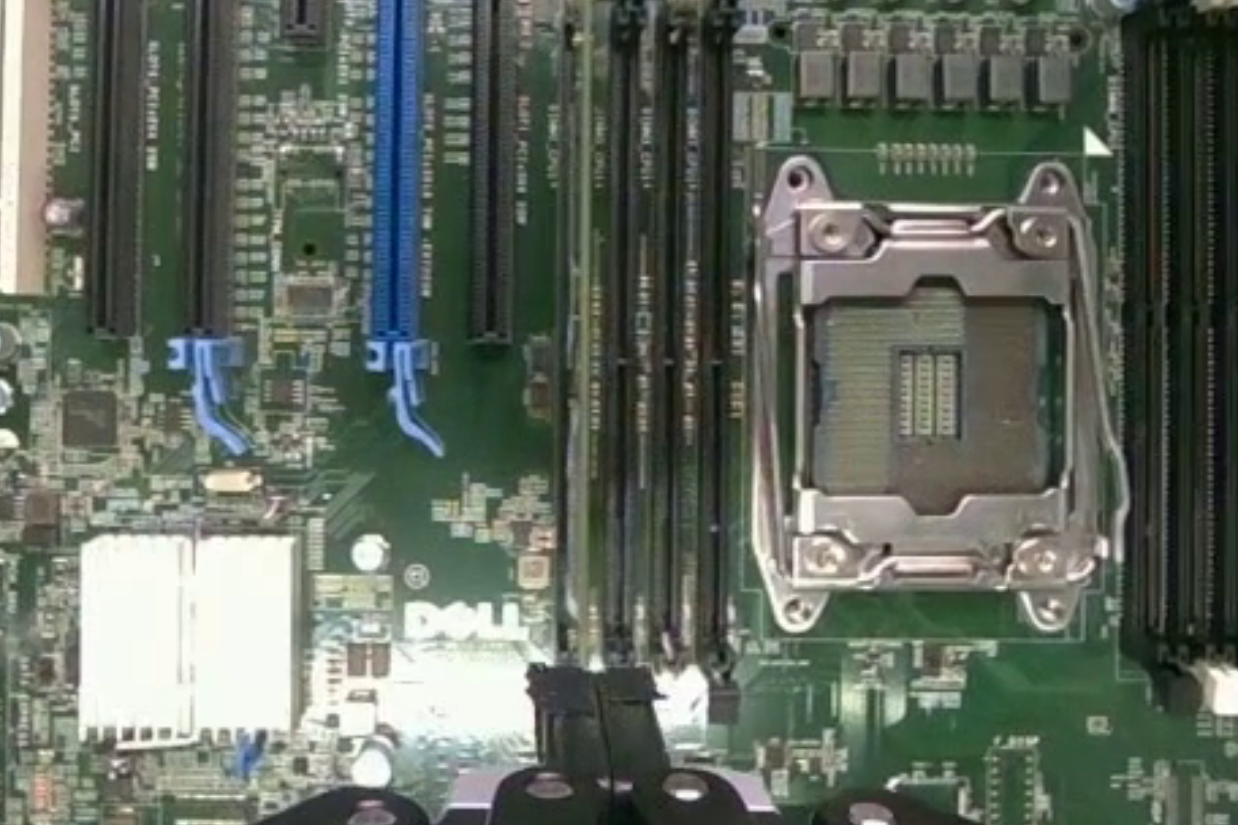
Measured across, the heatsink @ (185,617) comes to 4.5 centimetres.
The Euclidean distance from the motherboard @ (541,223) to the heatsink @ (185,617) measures 11.2 centimetres.
